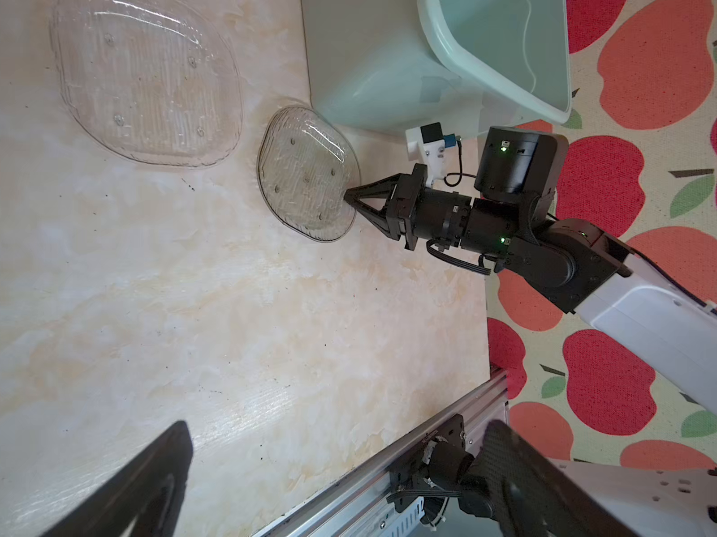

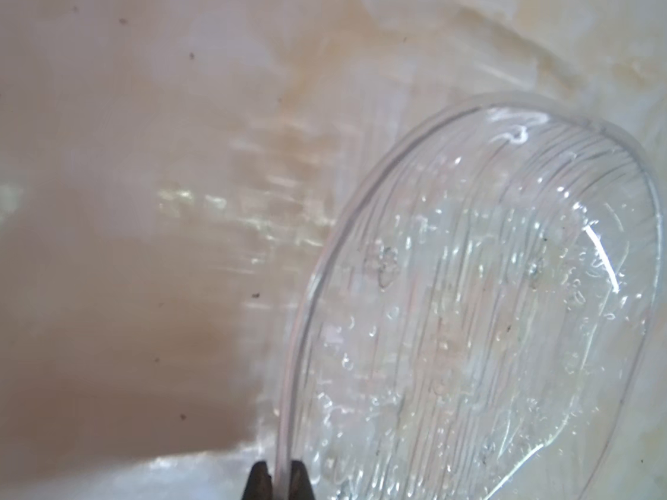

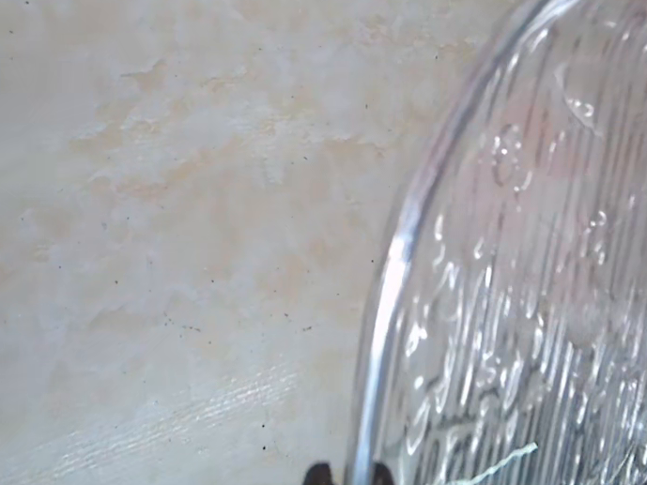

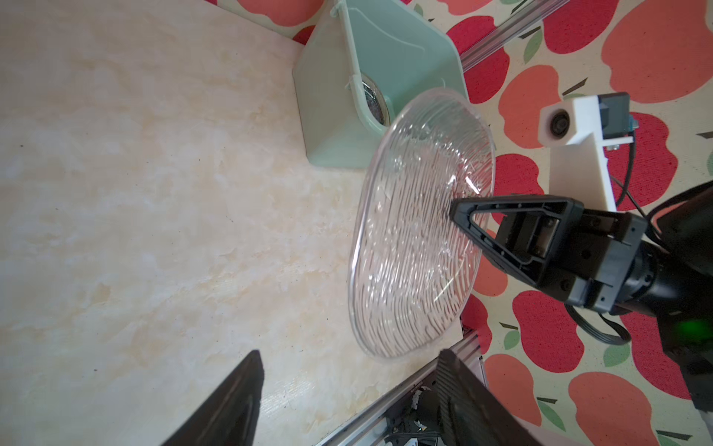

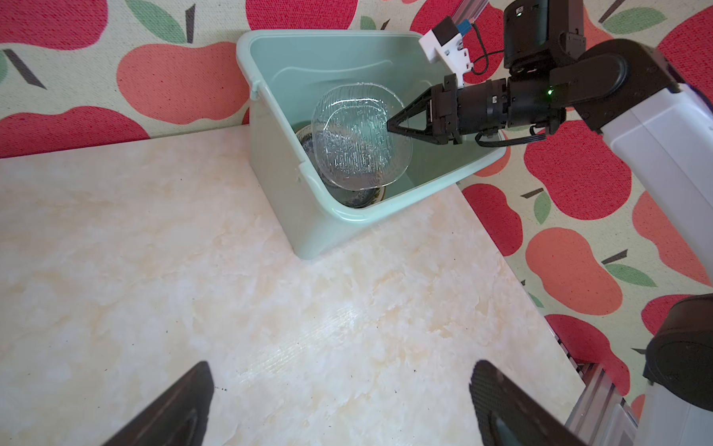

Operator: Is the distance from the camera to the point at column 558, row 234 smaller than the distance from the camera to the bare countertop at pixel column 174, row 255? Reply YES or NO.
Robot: NO.
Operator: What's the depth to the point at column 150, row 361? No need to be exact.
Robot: Maybe 12 inches.
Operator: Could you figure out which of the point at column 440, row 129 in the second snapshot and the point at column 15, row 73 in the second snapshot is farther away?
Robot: It would be the point at column 440, row 129 in the second snapshot.
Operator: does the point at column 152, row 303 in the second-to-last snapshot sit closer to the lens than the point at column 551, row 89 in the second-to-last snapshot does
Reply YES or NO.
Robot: YES.
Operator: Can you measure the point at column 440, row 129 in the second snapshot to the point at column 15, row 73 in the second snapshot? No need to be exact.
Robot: It's about 4 inches.
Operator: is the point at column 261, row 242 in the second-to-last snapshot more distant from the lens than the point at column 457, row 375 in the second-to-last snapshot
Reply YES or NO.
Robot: YES.
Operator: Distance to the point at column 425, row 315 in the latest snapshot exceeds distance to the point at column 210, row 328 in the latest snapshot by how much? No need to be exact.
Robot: Estimated 6 inches.
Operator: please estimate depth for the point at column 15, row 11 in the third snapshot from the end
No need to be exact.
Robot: Its depth is about 13 inches.
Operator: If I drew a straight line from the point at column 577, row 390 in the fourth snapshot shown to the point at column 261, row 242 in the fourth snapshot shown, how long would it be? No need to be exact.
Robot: My estimate is 31 inches.
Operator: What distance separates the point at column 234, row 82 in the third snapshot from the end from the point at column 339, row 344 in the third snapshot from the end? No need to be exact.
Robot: I'd say 7 inches.
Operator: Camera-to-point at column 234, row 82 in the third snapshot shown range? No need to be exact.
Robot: The camera is 15 inches from the point at column 234, row 82 in the third snapshot shown.
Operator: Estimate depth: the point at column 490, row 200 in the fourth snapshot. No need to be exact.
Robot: Close to 8 inches.
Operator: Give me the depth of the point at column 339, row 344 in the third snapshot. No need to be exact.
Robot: 18 inches or so.
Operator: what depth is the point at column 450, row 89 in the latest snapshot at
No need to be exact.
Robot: Close to 13 inches.
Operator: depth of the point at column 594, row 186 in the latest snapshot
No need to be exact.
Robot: 20 inches from the camera.
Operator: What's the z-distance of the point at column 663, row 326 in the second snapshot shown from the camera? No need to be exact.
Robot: Roughly 8 inches.
